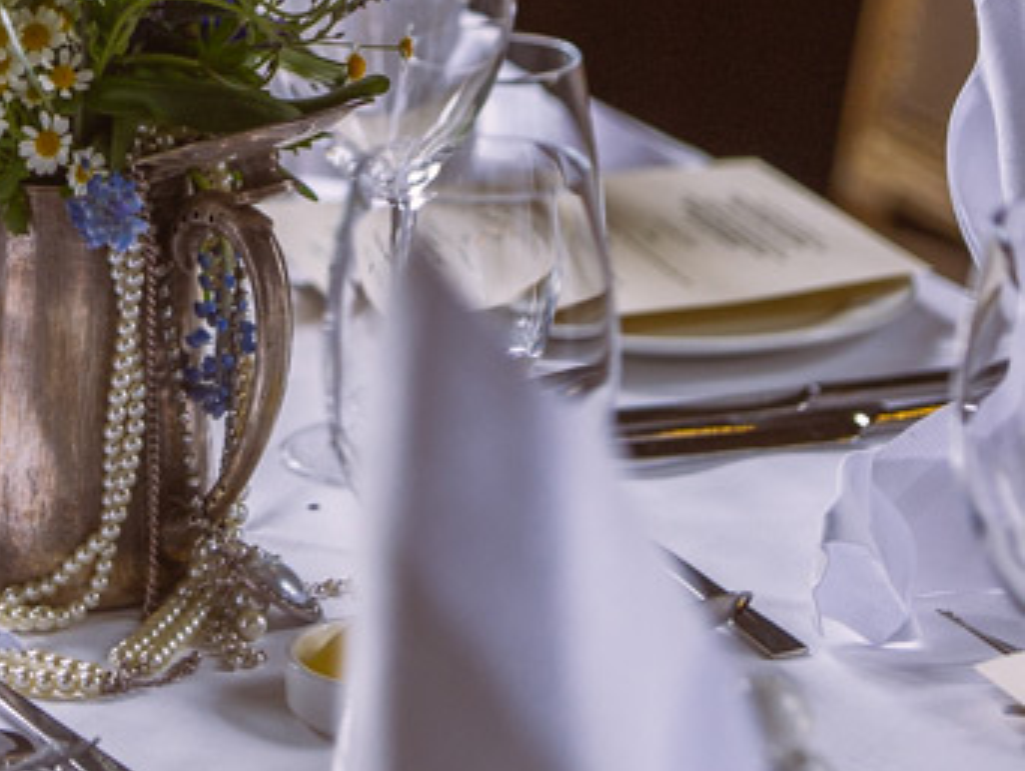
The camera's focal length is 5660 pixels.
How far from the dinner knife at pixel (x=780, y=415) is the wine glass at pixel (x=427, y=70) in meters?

About 0.15m apart.

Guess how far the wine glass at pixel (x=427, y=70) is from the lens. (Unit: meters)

Depth: 1.59m.

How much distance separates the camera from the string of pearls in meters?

It's 1.50m away.

